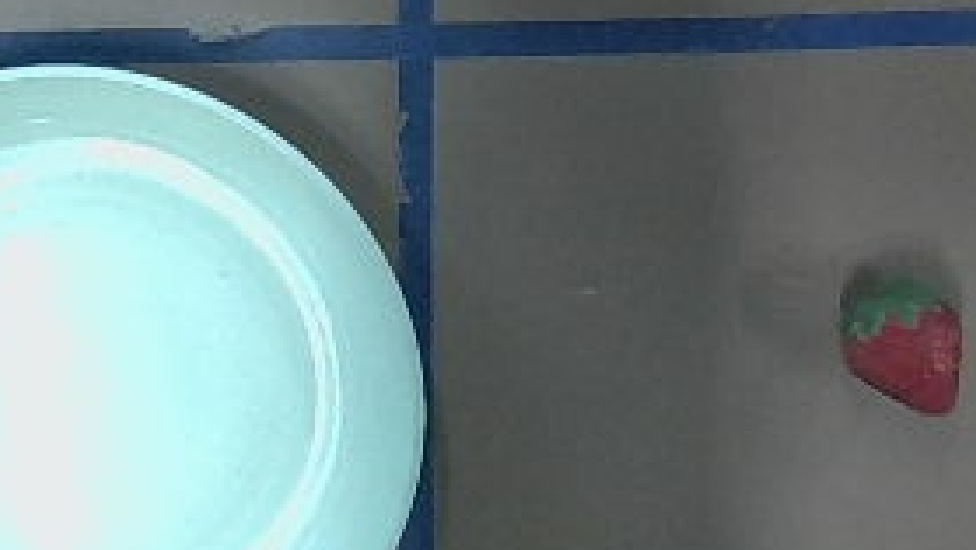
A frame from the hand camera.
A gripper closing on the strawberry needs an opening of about 31 mm.
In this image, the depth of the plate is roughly 477 mm.
